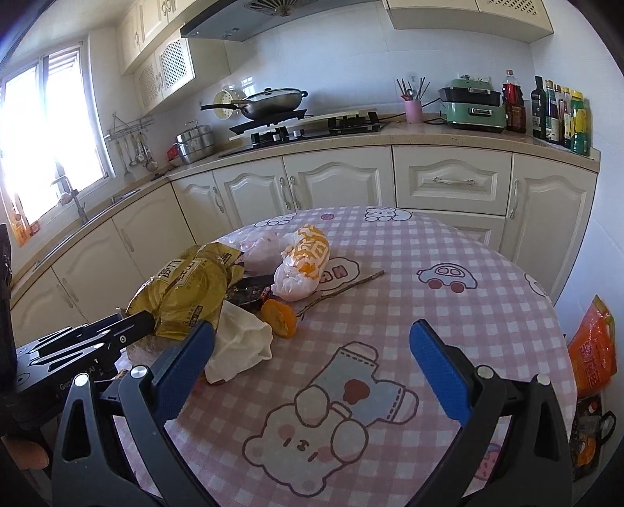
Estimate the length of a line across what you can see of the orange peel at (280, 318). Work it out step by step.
True size ~ 4.0 cm
Endpoints: (266, 300), (293, 335)
Apparent size = sqrt((293 - 266)**2 + (335 - 300)**2) = 44 px
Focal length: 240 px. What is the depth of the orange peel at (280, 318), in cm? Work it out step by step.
Depth = focal length * true size / apparent size = 240 * 4.0 / 44 = 21.8 cm
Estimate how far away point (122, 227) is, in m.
0.97
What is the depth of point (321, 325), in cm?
22.3
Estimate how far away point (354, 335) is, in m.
0.20
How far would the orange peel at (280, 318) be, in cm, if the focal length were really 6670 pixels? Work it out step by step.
Depth = focal length * true size / apparent size = 6670 * 4.0 / 44 = 606.4 cm
